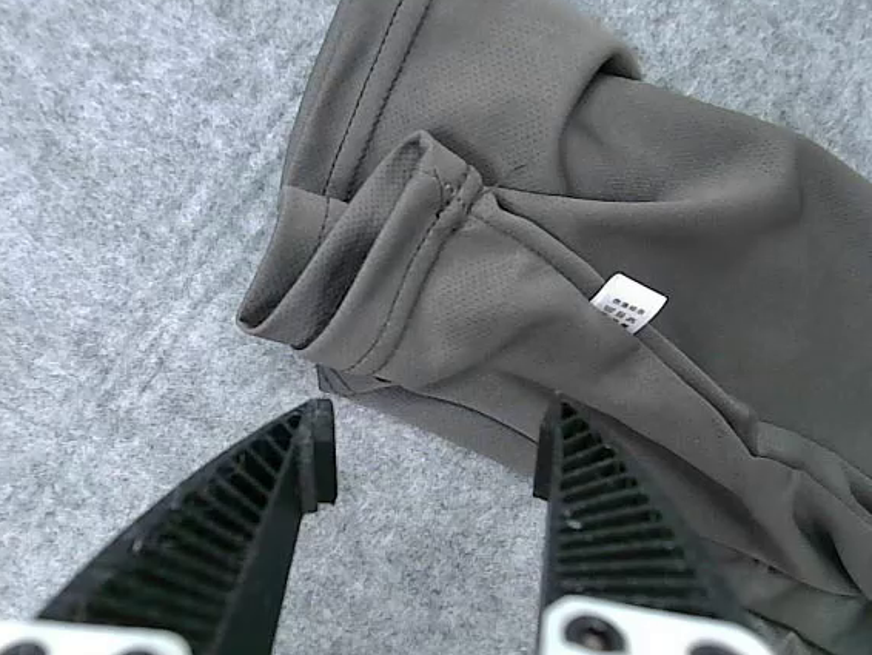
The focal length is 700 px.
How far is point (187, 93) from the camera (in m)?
0.19
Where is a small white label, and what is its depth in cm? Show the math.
Position in the image: (626, 305)
Endpoints: (615, 320), (641, 283)
Apparent size = √((641 - 615)² + (320 - 283)²) = 45 px
Real size ≈ 1.1 cm
Distance from the camera = focal length × real size / apparent size = 700 × 1.1 / 45 = 17.1 cm
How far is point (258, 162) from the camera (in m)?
0.20
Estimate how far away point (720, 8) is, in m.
0.19
